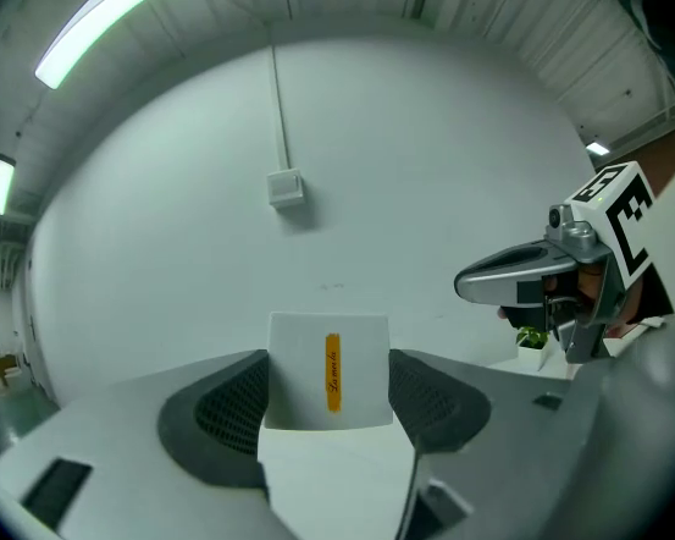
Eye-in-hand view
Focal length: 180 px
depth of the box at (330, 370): 9.1 centimetres.
